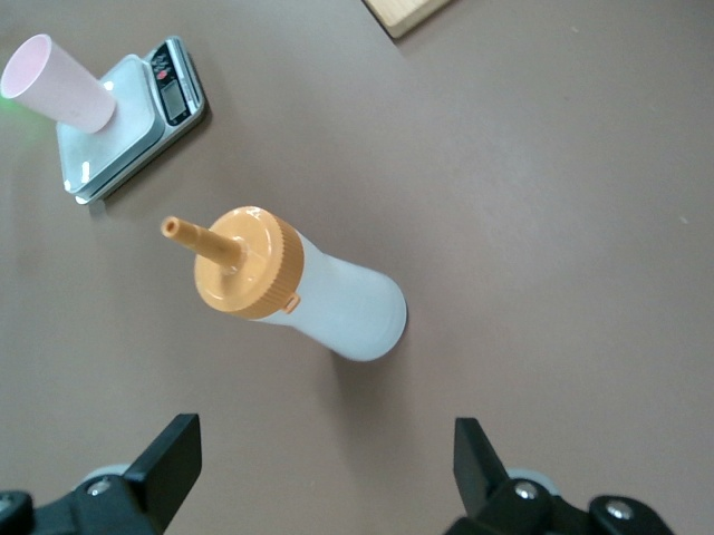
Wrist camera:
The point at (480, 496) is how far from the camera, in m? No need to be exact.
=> About 0.12 m.
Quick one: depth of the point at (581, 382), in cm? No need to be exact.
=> About 27 cm.
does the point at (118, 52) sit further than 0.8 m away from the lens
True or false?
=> False.
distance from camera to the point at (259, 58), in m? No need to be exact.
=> About 0.48 m.
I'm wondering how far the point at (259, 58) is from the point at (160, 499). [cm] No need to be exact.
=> About 48 cm.
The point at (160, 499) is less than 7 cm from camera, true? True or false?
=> False.
